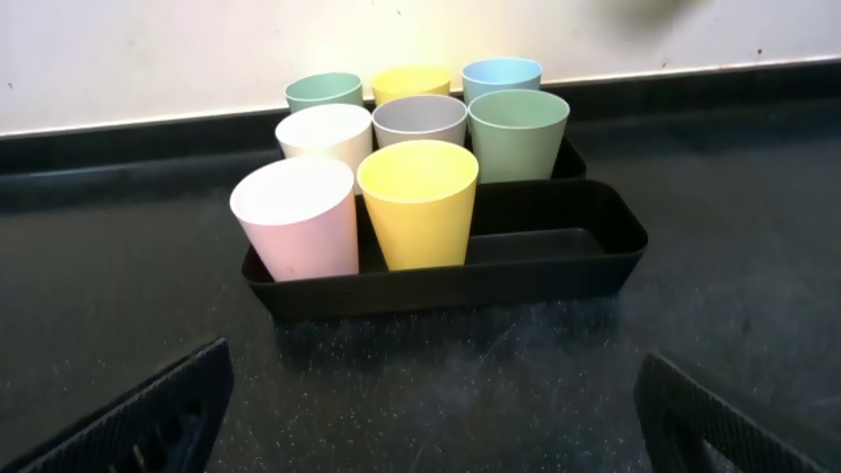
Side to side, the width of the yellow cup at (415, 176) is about 0.063 m.
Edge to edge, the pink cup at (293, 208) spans 0.064 m.
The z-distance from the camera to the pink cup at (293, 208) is 0.278 m.
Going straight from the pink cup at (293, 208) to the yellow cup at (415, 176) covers 0.084 m.
